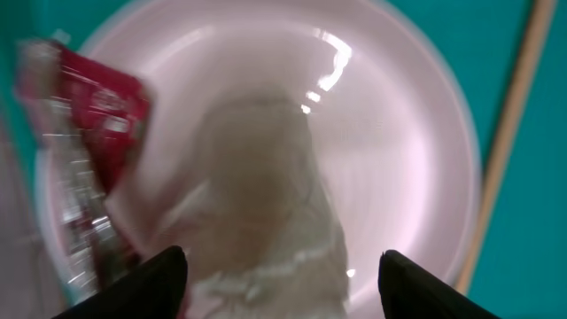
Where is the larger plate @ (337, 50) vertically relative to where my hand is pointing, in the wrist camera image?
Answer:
2.4 inches up.
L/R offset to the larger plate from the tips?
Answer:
1.0 inches to the right.
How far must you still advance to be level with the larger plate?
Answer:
2.7 inches.
